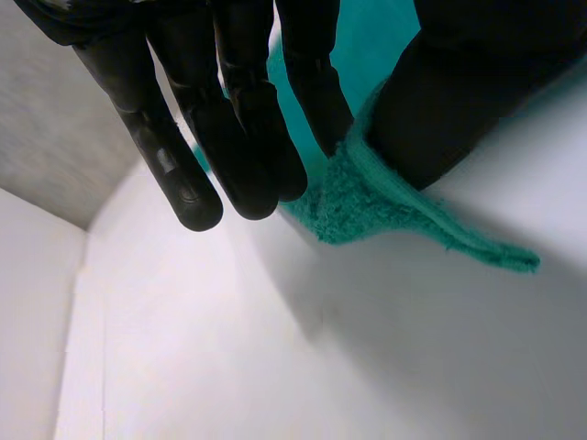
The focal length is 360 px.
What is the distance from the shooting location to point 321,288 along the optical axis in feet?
0.652

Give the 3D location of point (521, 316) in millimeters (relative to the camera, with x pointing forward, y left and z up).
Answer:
(130, -83, -34)

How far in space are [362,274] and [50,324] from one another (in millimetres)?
407

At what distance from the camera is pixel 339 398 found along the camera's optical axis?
159 mm

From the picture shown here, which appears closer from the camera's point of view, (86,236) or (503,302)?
(503,302)

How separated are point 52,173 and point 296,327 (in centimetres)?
60.7

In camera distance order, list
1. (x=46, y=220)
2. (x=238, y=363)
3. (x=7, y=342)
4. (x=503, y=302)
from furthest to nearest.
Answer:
(x=46, y=220) > (x=7, y=342) > (x=238, y=363) > (x=503, y=302)

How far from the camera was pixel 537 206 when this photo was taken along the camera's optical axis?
0.481 ft

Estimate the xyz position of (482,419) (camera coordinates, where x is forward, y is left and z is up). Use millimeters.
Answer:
(122, -64, -67)

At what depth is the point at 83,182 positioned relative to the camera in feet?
2.098

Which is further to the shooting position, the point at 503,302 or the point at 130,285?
the point at 130,285

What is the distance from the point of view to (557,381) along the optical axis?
115 millimetres

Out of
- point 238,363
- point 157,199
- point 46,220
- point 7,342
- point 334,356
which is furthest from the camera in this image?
point 46,220

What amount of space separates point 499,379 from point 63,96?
2.233ft

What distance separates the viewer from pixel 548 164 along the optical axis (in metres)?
0.153

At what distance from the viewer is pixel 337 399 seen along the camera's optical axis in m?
0.159

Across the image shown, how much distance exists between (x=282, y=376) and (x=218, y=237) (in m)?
0.147

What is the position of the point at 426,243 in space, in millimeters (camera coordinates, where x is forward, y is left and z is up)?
(170, -62, -10)

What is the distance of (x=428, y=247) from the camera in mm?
168

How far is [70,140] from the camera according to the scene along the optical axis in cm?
60.3

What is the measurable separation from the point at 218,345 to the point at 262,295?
0.142 feet

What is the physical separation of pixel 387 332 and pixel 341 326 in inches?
0.99

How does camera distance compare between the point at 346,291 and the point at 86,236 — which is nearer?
the point at 346,291
